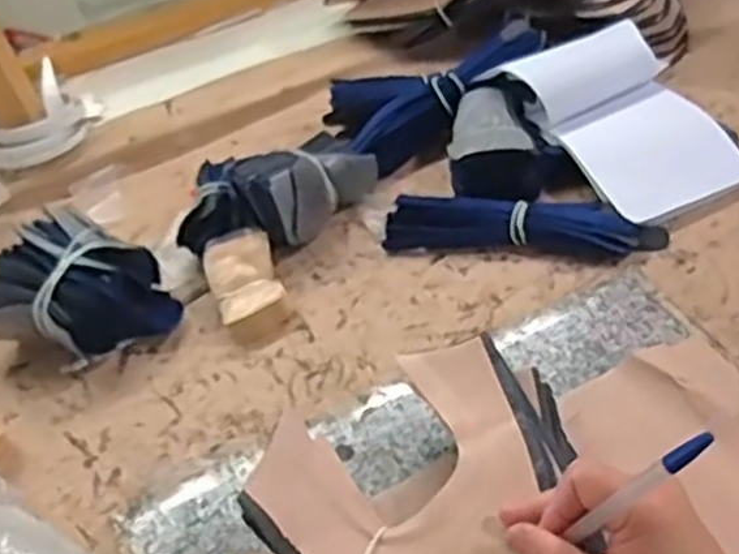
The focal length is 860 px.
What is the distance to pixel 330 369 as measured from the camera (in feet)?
2.096

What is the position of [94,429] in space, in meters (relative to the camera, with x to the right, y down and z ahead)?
(-0.191, 0.110, 0.646)

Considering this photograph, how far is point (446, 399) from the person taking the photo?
505 millimetres

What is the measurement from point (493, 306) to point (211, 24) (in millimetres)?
546

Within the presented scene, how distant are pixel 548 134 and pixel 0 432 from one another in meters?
0.482

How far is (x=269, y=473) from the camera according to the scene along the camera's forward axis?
45.8 cm

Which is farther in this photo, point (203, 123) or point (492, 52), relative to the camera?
point (203, 123)

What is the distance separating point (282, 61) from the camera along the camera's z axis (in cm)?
92.9

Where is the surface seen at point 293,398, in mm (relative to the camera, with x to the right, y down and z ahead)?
(-51, 88, 628)

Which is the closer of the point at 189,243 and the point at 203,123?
the point at 189,243

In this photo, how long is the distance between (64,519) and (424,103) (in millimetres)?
455

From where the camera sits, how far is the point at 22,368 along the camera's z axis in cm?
70.6

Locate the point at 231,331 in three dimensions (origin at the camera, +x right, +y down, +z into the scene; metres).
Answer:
(-0.100, 0.043, 0.673)

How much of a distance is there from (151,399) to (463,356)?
0.256 m

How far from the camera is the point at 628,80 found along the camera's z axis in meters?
0.766

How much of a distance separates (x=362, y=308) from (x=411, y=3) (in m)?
0.390

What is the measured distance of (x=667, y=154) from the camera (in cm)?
70.6

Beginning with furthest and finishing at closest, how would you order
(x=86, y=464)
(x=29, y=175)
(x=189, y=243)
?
(x=29, y=175) → (x=189, y=243) → (x=86, y=464)

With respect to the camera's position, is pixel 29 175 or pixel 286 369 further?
pixel 29 175

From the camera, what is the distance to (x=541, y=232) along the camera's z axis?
26.41 inches

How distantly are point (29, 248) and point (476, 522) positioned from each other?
41.7cm

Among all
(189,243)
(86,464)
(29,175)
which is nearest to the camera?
(86,464)

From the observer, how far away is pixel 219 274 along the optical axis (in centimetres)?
70.0
